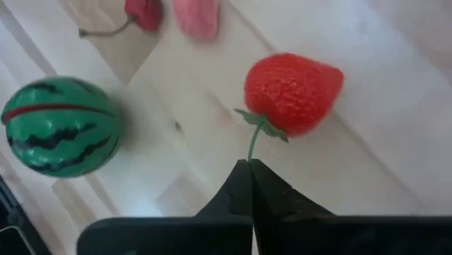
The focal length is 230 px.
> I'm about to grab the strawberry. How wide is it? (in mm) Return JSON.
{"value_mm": 38}
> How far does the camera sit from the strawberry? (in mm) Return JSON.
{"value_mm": 90}
